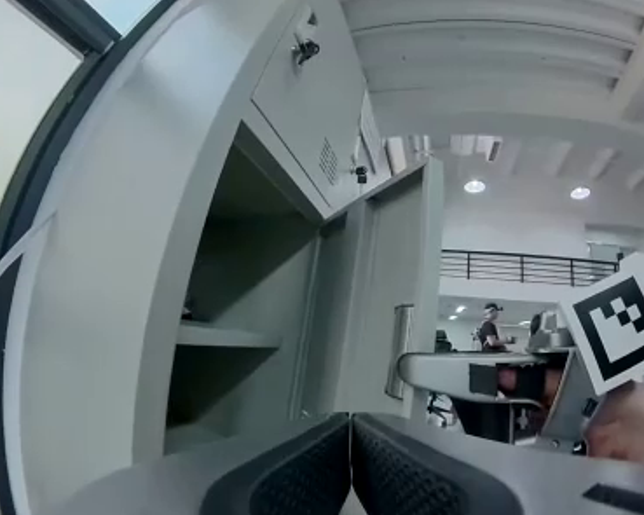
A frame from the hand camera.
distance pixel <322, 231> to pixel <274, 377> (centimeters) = 27
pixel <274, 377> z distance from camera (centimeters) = 42
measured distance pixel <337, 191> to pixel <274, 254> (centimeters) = 17
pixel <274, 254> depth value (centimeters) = 50
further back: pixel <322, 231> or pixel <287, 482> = pixel <322, 231>
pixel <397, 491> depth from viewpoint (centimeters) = 6
